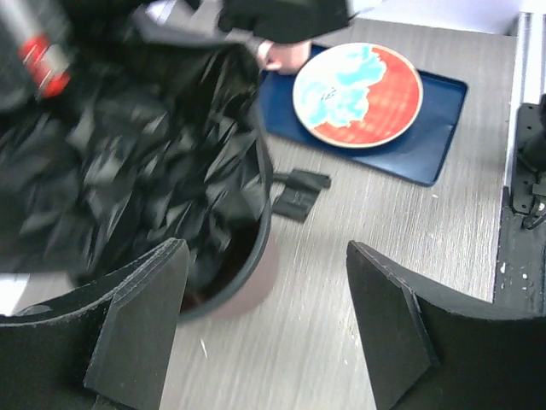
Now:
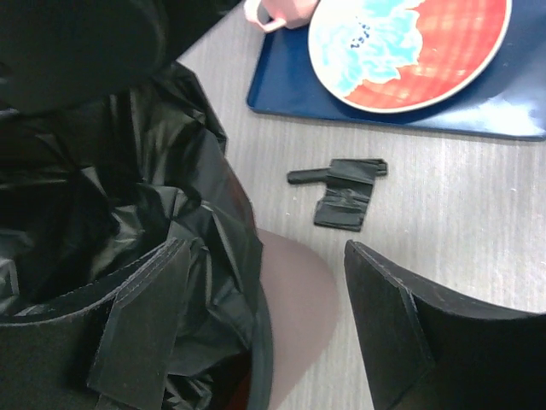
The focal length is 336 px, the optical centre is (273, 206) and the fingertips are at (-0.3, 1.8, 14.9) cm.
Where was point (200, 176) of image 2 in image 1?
[249, 120]
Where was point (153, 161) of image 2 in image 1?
[219, 106]
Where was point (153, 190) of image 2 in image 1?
[216, 121]
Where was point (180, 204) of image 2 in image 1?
[232, 131]
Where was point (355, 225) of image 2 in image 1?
[300, 217]
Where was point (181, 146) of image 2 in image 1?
[238, 103]
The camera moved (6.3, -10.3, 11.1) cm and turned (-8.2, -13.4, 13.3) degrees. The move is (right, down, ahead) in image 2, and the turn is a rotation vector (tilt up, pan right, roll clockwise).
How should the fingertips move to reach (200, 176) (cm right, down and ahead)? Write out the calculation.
In image 1: (249, 120)
Lens distortion: small
Without the rotation = (249, 120) rotated by (8.2, 13.4, -13.3) degrees = (302, 65)
Parallax in y = 65 - 176 = -111 px
Pixels from centre = 65 - 206 = -141 px
Depth = (focal length * move down - pixels from centre * move ahead) / parallax = (336 * (-10.3) - (-141) * 11.1) / (-111) = (-3460.8 - (-1565.1)) / (-111) = -1895.7 / (-111) = 17.1 cm
Right of the camera = (x - centre x) * depth / focal length = (200 - 273) * 17.1 / 336 = -3.7 cm
Down from the camera = (y - centre y) * depth / focal length = (176 - 206) * 17.1 / 336 = -1.5 cm
Offset = (right, down, depth) - fingertips = (-3.7, -1.5, 17.1) - (-0.3, 1.8, 14.9) = (-3.4, -3.3, 2.2) cm
Between the fingers? no
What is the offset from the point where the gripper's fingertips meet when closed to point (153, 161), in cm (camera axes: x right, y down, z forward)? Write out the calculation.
In image 1: (219, 106)
Lens distortion: small
Without the rotation = (219, 106) rotated by (8.2, 13.4, -13.3) degrees = (269, 60)
Parallax in x = 269 - 153 = 116 px
Pixels from centre = 269 - 273 = -4 px
Depth = (focal length * move right - pixels from centre * move ahead) / parallax = (336 * 6.3 - (-4) * 11.1) / 116 = (2116.8 - (-44.4)) / 116 = 2161.2 / 116 = 18.6 cm
Right of the camera = (x - centre x) * depth / focal length = (153 - 273) * 18.6 / 336 = -6.6 cm
Down from the camera = (y - centre y) * depth / focal length = (161 - 206) * 18.6 / 336 = -2.5 cm
Offset = (right, down, depth) - fingertips = (-6.6, -2.5, 18.6) - (-0.3, 1.8, 14.9) = (-6.3, -4.3, 3.7) cm
Between the fingers? no
